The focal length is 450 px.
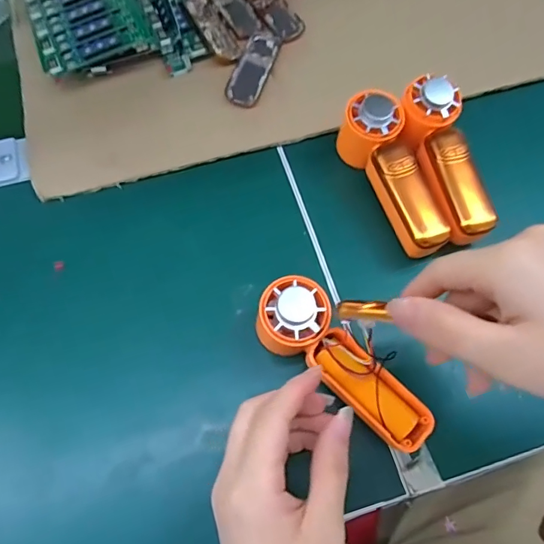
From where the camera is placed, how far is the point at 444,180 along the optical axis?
0.333 m

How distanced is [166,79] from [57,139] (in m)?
0.104

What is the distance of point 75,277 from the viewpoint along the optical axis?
1.085ft

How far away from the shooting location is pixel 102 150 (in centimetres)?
36.7

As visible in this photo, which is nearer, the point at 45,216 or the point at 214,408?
the point at 214,408

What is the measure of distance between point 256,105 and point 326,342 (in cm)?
21.6

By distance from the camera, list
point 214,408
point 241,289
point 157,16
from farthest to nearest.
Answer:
point 157,16 > point 241,289 > point 214,408

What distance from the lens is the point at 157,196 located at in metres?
0.356

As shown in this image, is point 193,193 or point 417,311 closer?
point 417,311

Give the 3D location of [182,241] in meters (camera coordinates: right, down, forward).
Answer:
(-0.069, -0.024, 0.347)

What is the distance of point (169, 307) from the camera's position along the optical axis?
12.99 inches

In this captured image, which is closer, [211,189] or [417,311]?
[417,311]

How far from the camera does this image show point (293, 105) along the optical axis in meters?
0.391

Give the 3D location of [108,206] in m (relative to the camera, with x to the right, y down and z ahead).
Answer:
(-0.126, -0.050, 0.351)

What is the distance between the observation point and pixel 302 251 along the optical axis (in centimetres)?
34.3

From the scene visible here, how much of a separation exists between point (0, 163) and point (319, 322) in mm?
283

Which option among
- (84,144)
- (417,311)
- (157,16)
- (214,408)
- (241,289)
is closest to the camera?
(417,311)

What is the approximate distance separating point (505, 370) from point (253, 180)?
0.790ft

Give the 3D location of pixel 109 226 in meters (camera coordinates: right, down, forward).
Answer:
(-0.124, -0.034, 0.345)

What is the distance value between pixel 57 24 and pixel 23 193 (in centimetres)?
15.2

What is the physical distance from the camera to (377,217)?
13.94 inches

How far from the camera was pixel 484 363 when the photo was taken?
18.8 centimetres
